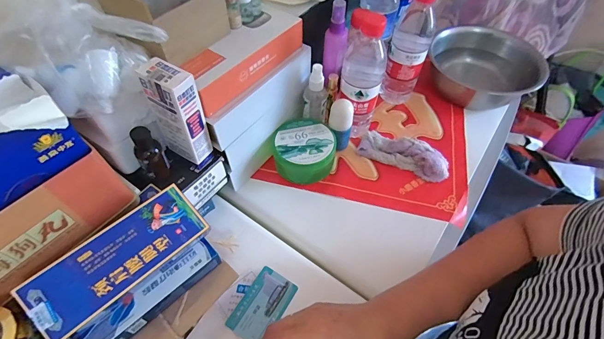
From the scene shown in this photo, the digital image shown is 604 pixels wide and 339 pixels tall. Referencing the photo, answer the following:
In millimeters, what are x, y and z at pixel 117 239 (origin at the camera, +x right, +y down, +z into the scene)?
(-173, 66, 293)

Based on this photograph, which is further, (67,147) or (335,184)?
(335,184)

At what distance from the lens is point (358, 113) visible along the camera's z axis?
1.642 ft

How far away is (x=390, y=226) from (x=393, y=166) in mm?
105

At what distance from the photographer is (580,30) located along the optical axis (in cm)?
118.9

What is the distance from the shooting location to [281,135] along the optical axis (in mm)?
490

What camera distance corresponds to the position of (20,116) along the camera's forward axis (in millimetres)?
239

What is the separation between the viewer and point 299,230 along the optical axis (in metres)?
0.46

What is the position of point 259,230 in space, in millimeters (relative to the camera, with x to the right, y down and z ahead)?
(-63, 90, 458)

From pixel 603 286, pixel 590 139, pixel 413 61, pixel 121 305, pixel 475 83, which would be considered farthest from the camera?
pixel 590 139

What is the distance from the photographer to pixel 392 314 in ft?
1.03

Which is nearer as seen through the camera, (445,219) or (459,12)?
(445,219)

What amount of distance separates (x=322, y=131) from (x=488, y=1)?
40.9cm

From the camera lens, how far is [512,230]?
36.4cm

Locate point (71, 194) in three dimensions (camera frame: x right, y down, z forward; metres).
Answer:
(-0.214, 0.023, 0.290)

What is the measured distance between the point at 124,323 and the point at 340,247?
0.27 m

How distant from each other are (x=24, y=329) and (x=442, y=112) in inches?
25.40

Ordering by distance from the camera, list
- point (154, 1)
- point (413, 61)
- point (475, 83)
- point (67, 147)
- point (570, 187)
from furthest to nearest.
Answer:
point (570, 187), point (475, 83), point (413, 61), point (154, 1), point (67, 147)

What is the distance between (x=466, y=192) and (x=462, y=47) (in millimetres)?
334

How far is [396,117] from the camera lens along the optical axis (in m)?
0.59

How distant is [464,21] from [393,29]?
221 mm

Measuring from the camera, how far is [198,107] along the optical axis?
0.35 meters
